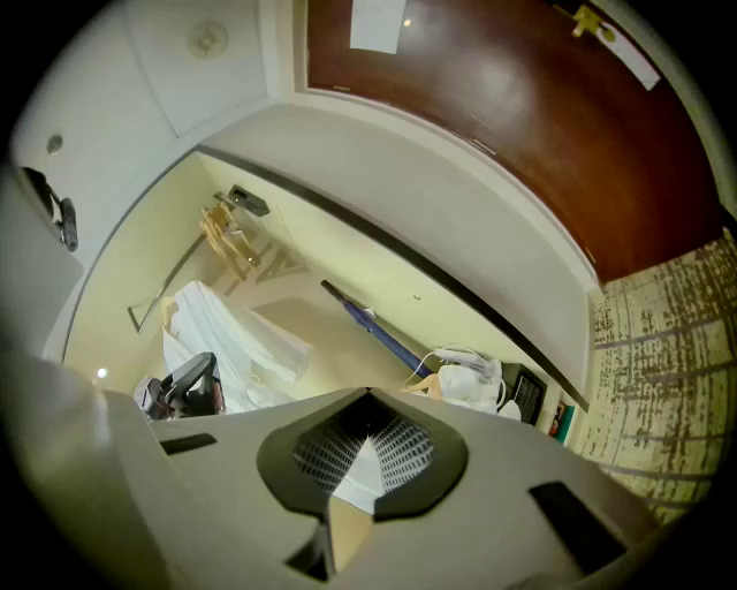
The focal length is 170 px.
**Question:** From this vantage point, how far off is the surface at column 464, row 203 (millimetres)?
**Answer:** 263 mm, roughly.

**Question:** Okay, the surface at column 510, row 301 versus the surface at column 495, row 257: which one's closer to the camera?
**Answer:** The surface at column 495, row 257.

**Question:** Given 550 mm, is the surface at column 440, row 198 nearer the camera than that?
**Answer:** yep

**Question:** How far does the camera sit from the surface at column 238, row 363 (millimetres)?
**Answer:** Estimated at 497 mm.

**Question:** What's the depth of the surface at column 327, row 331 in this frame (millimetres)?
**Answer:** About 869 mm from the camera.

**Question:** i need the depth for the surface at column 320, row 191
Answer in millimetres.
**Answer:** Depth: 411 mm.

**Question:** Give me the direct distance from the surface at column 320, row 191 to the surface at column 327, row 331. Answer in millimetres.
**Answer:** About 648 mm.

